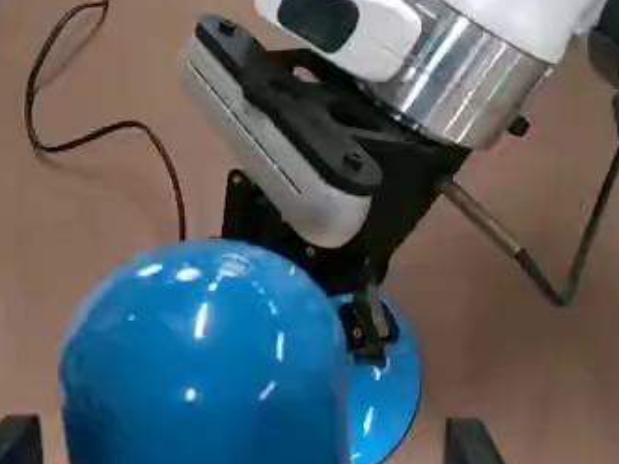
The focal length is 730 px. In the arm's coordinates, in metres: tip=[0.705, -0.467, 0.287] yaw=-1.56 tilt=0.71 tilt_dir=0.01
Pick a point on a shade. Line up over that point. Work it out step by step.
Shade: pixel (207, 409)
Spot straight below the gripper: (246, 431)
Gap right in the image ~ -0.004 m
Gap up in the image ~ -0.006 m (as if seen from straight overhead; perspective puts the point's pixel above the landing spot)
Image right, in the arm's axes = (cos(yaw), sin(yaw)) = (cos(-1.56), sin(-1.56)) = (0.011, -1.000)
Image up, in the arm's axes = (-sin(yaw), cos(yaw)) = (1.000, 0.011)
Move = gap right * image right + gap up * image up = -0.004 * (0.011, -1.000) + (-0.006) * (1.000, 0.011) = (-0.006, 0.004) m
Goal = tip + move = (0.705, -0.467) + (-0.006, 0.004) = (0.699, -0.463) m
Distance to move = sqrt((-0.006)**2 + 0.004**2) = 0.007 m
Lined up before the move (within 0.02 m)? 0.007 < 0.02, so yes
